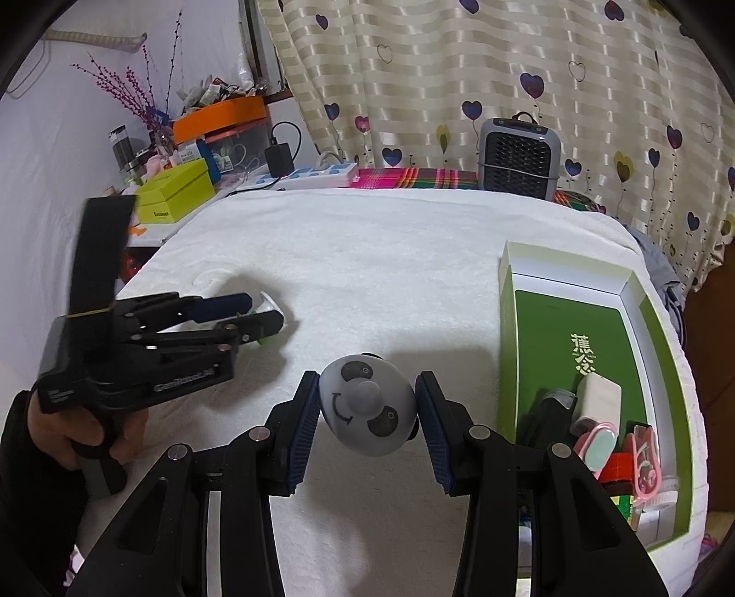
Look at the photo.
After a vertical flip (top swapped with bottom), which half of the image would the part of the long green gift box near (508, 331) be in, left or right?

right

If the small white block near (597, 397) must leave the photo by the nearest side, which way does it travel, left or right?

right

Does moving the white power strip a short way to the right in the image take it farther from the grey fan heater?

no

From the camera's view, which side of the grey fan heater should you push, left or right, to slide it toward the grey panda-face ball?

right

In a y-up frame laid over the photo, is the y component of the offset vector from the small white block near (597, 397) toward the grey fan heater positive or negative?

positive

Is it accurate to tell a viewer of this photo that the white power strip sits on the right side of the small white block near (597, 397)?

no

